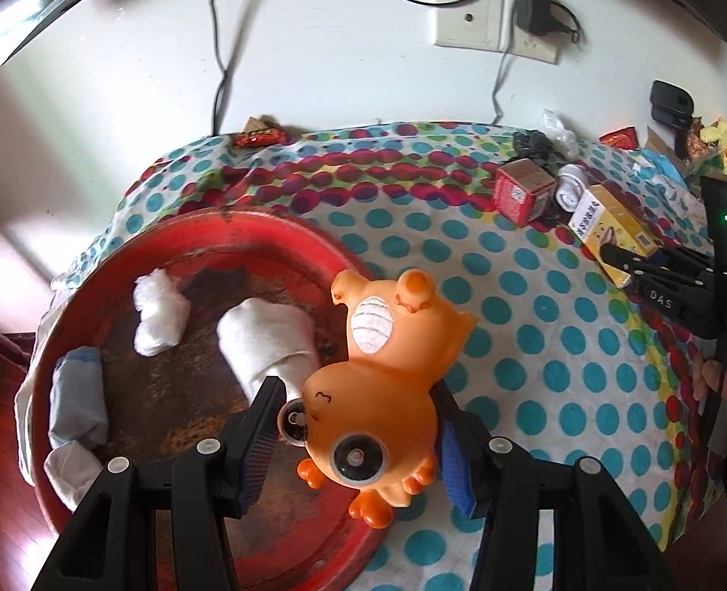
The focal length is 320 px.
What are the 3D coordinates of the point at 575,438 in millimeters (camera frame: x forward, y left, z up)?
(171, -147, -97)

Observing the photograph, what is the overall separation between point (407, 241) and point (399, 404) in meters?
0.197

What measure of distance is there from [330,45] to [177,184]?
0.795 feet

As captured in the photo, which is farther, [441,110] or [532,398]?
[441,110]

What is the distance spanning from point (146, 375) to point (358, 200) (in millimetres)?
248

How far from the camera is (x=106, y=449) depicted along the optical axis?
0.572 feet

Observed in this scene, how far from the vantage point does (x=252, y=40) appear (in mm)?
273

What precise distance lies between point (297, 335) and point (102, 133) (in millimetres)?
472

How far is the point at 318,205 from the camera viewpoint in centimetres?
29.6

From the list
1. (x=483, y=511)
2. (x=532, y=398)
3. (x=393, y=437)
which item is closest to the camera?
(x=483, y=511)

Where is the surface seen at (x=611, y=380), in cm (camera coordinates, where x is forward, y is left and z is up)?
(18.9, -19.4, -6.4)

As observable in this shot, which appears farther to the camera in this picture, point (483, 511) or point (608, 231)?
point (608, 231)

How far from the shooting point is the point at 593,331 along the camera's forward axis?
213 mm

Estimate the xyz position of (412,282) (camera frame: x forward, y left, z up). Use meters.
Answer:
(0.098, -0.015, 0.004)

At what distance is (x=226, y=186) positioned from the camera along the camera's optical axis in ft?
1.084

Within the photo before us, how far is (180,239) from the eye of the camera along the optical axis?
26.5cm

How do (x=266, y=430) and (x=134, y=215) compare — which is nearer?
(x=266, y=430)

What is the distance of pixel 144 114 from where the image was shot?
1.050 feet

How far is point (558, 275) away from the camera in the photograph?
0.245 meters

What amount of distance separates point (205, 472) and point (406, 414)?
0.058m

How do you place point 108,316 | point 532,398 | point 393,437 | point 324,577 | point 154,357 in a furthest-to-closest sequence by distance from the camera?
point 108,316
point 154,357
point 532,398
point 324,577
point 393,437

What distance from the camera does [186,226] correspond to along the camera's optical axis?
0.258 metres

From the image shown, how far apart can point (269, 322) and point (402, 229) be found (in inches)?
5.95
